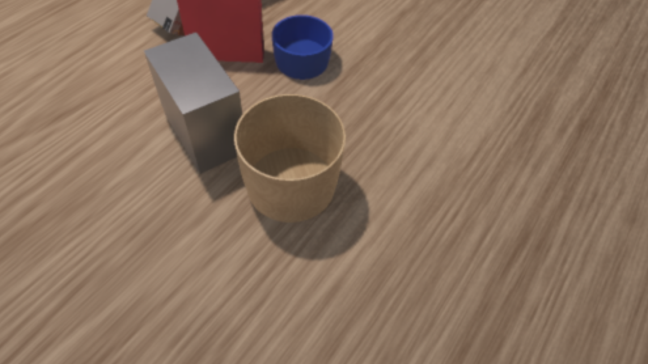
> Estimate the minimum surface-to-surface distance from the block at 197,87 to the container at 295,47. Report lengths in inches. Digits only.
3.0
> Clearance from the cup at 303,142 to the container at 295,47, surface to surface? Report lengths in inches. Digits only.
3.4
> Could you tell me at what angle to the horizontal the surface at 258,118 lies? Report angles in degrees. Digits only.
89
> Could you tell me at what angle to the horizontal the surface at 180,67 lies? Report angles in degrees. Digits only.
0
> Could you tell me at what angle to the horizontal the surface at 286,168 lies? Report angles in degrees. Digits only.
0
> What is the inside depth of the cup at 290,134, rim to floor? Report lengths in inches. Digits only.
2.7
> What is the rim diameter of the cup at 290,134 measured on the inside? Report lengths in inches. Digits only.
3.3
